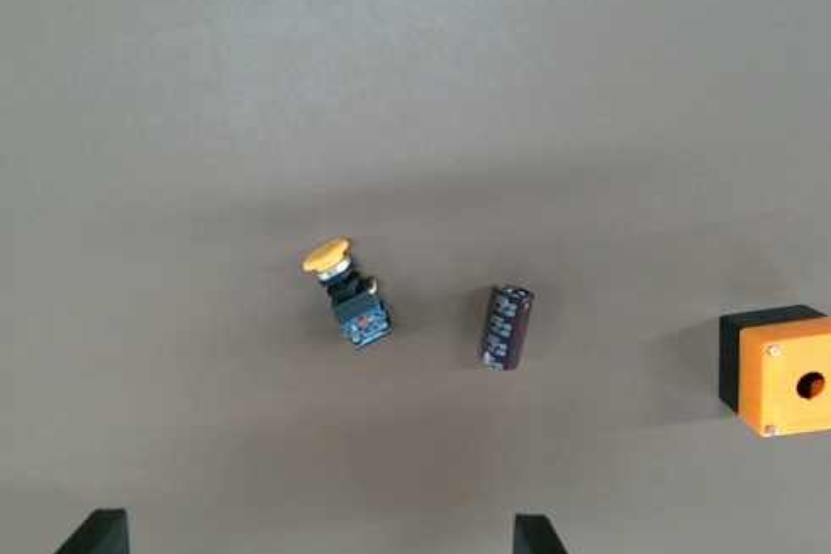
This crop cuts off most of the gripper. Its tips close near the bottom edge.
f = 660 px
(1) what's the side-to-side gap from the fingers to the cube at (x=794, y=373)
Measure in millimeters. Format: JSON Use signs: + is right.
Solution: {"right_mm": 322}
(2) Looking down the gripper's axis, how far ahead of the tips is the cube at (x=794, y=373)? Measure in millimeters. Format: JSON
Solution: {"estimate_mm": 304}
